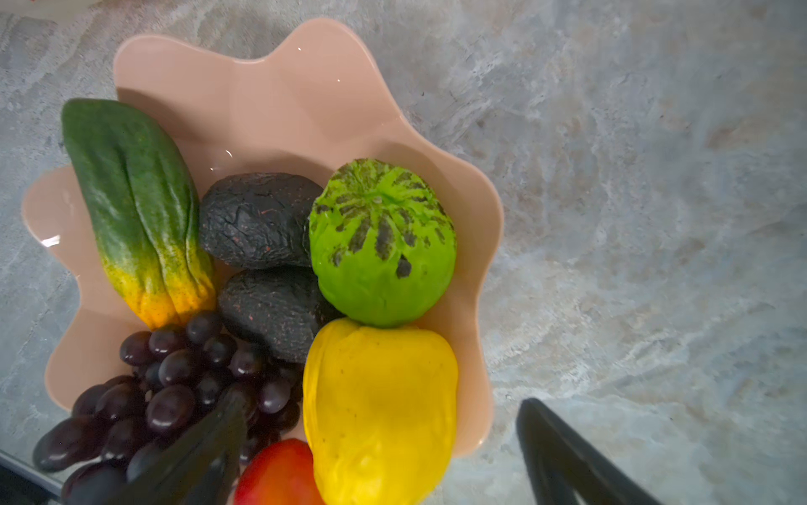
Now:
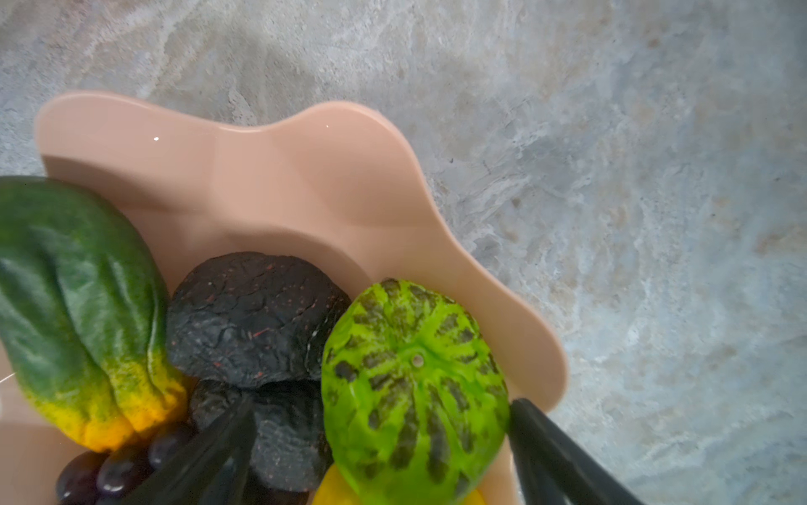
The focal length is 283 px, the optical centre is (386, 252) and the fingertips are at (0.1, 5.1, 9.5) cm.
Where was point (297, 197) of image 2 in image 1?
[295, 121]
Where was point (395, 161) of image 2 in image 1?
[358, 66]
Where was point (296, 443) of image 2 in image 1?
[297, 309]
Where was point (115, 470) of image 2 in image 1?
[162, 336]
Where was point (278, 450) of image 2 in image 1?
[283, 316]
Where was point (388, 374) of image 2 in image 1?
[353, 205]
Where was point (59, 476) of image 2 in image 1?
[121, 344]
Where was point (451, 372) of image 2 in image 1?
[403, 205]
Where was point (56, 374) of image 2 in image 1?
[124, 241]
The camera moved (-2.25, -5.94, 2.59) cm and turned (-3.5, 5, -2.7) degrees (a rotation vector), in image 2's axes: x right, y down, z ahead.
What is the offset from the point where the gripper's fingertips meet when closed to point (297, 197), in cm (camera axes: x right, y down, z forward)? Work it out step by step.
Match in image 1: (295, 121)
Lens distortion: small
With the camera's turn undone = (295, 121) rotated by (3.5, -5, 2.7) degrees = (271, 90)
Parallax in y = 90 − 197 = -107 px
Pixels from centre = 90 − 252 = -162 px
Depth = (focal length × move down − pixels from centre × move ahead) ÷ parallax = (283 × (-5.94) − (-162) × 2.59) ÷ (-107) = (-1681.02 − (-419.58)) ÷ (-107) = -1261.44 ÷ (-107) = 11.8 cm
Right of the camera = (x − centre x) × depth ÷ focal length = (297 − 386) × 11.8 ÷ 283 = -3.7 cm
Down from the camera = (y − centre y) × depth ÷ focal length = (197 − 252) × 11.8 ÷ 283 = -2.3 cm
From the fingertips = (right, down, depth) − fingertips = (-3.7, -2.3, 11.8) − (0.1, 5.1, 9.5) = (-3.8, -7.4, 2.3) cm
Between the fingers? no
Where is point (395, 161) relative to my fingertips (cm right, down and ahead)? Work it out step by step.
Match in image 1: (358, 66)
Lens distortion: small, but non-square pixels can throw off triangulation
Depth by eye ≈ 9.6 cm
Right of the camera ≈ 0.3 cm
Down from the camera ≈ -2.9 cm
From the fingertips = (right, down, depth) − fingertips = (0.3, -2.9, 9.6) − (0.1, 5.1, 9.5) = (0.2, -8.0, 0.1) cm
Between the fingers? no
